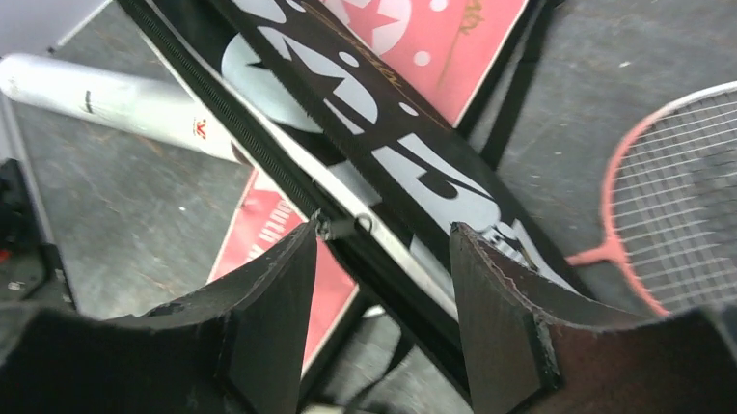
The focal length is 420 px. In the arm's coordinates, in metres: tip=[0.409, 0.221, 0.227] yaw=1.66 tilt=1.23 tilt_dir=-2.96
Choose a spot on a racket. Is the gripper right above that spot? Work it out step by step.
Racket: at (700, 207)
Going straight down, the gripper lands at: (406, 249)
Gap right in the image ≈ 0.187 m
Gap up in the image ≈ 0.050 m
Image right, in the arm's axes = (cos(yaw), sin(yaw)) = (cos(1.66), sin(1.66)) = (-0.089, 0.996)
Image up, in the arm's axes = (-sin(yaw), cos(yaw)) = (-0.996, -0.089)
Move = gap right * image right + gap up * image up = 0.187 * (-0.089, 0.996) + 0.050 * (-0.996, -0.089) = (-0.066, 0.182) m
Target = tip + move = (0.409, 0.221) + (-0.066, 0.182) = (0.343, 0.403) m
Distance to move = sqrt((-0.066)^2 + 0.182^2) = 0.194 m
Lined up (within 0.02 m)? 0.194 >= 0.02, so no
